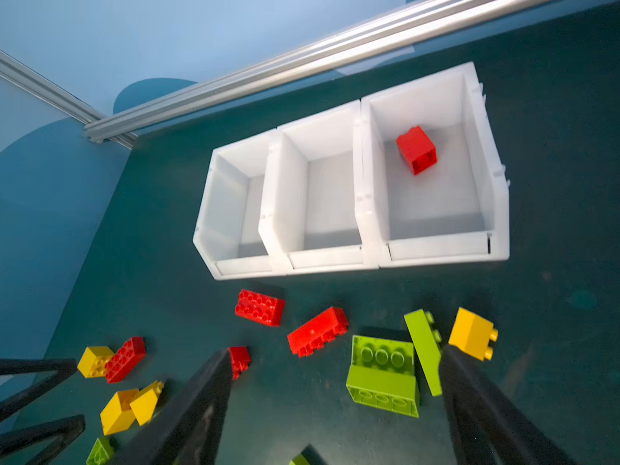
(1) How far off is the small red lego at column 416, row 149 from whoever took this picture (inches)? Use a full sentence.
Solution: The depth of the small red lego at column 416, row 149 is 11.7 inches.
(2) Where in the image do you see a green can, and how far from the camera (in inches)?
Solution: No green can in view, so I can't say.
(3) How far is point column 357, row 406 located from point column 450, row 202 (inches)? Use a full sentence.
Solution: In the real scene, point column 357, row 406 and point column 450, row 202 are separated by 9.2 inches, point to point.
